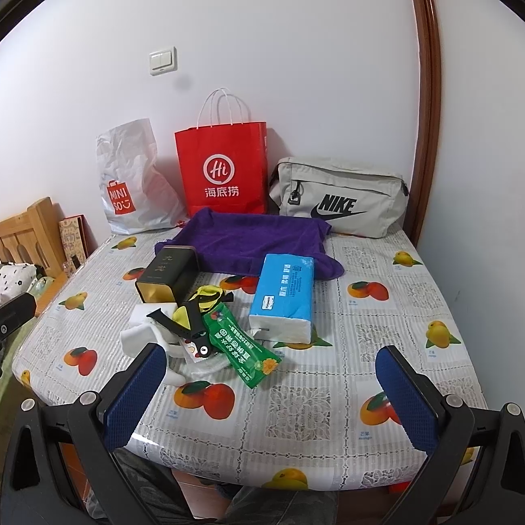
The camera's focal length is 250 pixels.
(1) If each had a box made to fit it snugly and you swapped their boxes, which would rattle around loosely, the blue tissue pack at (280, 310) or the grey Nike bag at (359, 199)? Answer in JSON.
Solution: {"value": "the blue tissue pack"}
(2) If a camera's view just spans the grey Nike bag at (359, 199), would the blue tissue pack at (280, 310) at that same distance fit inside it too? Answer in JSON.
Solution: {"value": "yes"}
